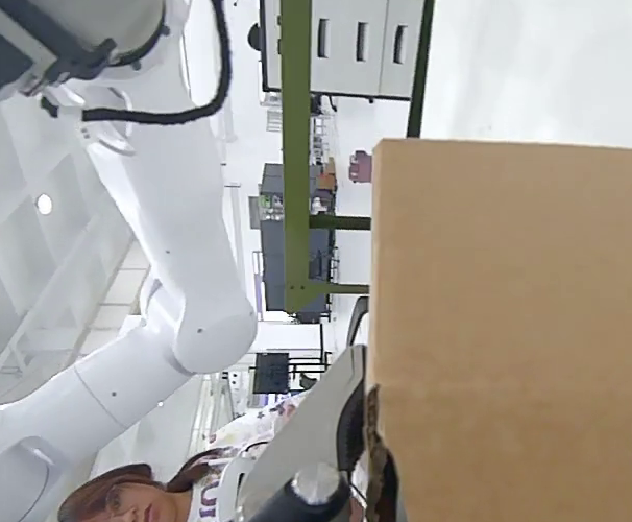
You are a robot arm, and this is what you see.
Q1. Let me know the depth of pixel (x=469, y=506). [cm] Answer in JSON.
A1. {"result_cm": 5.7}

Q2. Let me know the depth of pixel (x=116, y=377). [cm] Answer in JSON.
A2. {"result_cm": 53.5}

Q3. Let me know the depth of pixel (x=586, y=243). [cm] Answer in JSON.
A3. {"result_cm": 9.2}

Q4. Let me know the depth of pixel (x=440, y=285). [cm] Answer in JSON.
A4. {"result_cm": 8.6}

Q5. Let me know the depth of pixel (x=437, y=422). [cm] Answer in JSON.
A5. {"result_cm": 6.5}

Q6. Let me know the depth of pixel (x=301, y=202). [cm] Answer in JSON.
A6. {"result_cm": 100.5}

